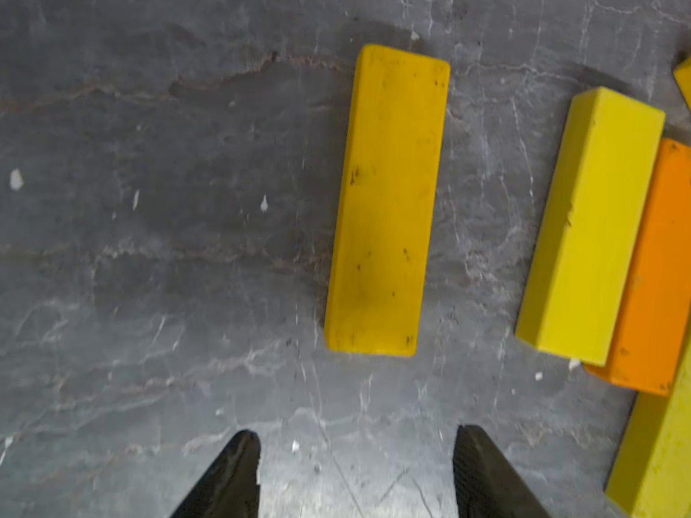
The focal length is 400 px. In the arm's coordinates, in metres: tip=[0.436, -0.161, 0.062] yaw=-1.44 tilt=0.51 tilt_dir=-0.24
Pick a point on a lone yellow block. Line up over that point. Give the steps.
Lone yellow block: pixel (384, 200)
Going straight down, the gripper lands at: (332, 387)
Gap right in the picture: about 0.014 m
Gap up in the picture: about 0.061 m
Picture right, in the arm's axes = (cos(yaw), sin(yaw)) = (cos(-1.44), sin(-1.44)) = (0.130, -0.991)
Picture up, in the arm's axes = (-sin(yaw), cos(yaw)) = (0.991, 0.130)
Move = gap right * picture right + gap up * picture up = 0.014 * (0.130, -0.991) + 0.061 * (0.991, 0.130) = (0.062, -0.006) m
Target = tip + move = (0.436, -0.161) + (0.062, -0.006) = (0.498, -0.167) m
Length of the move = sqrt(0.062^2 + (-0.006)^2) = 0.062 m
Lined up before the move (within 0.02 m)? 0.062 >= 0.02, so no
